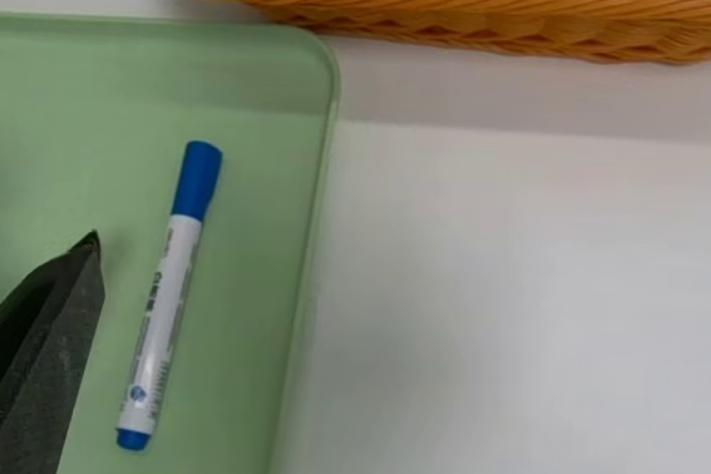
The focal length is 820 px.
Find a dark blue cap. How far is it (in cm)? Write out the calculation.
Pixel: (201, 162)
Opposite edges: (190, 216), (206, 143)
Span in the image = √((206 - 190)² + (216 - 143)²) = 75 px
True span ≈ 3.7 cm
Depth = focal length × true span / span in the image = 820 × 3.7 / 75 = 40.5 cm
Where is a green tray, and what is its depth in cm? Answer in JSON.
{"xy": [45, 109], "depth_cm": 42.4}
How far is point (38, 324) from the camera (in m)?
0.099
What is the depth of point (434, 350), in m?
0.361
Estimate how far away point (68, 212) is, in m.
0.404
